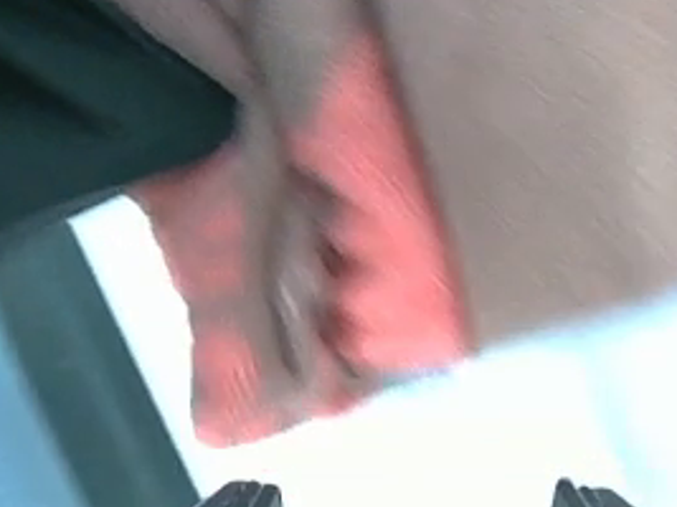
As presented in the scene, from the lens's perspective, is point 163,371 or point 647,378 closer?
point 647,378

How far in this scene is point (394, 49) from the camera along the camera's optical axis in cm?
20.7

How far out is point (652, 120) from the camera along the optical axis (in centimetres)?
17.0

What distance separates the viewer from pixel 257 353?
0.218m

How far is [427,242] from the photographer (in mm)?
209

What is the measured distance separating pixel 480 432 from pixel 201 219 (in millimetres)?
81

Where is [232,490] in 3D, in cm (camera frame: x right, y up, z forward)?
(-1.5, -3.3, 13.6)

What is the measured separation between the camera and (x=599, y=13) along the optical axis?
0.172 meters

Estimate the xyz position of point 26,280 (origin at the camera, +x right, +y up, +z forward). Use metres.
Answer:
(-0.131, -0.012, 0.434)

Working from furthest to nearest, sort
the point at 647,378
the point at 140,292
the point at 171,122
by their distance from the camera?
1. the point at 140,292
2. the point at 171,122
3. the point at 647,378

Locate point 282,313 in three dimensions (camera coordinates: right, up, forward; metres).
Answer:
(-0.011, -0.013, 0.214)

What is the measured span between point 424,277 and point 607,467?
5.6 centimetres

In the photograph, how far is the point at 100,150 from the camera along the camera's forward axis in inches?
7.93

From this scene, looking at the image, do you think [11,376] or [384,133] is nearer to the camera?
[384,133]

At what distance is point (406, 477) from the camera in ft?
0.858

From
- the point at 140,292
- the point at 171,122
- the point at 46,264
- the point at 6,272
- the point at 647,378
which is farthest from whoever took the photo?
the point at 6,272

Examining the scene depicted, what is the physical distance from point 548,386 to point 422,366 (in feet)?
0.094

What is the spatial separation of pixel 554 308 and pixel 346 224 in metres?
0.046

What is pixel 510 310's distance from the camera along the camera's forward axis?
20.7 cm

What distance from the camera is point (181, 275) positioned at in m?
0.227

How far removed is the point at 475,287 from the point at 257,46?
68 millimetres

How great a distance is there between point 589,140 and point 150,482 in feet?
0.901

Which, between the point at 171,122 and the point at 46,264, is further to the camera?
the point at 46,264
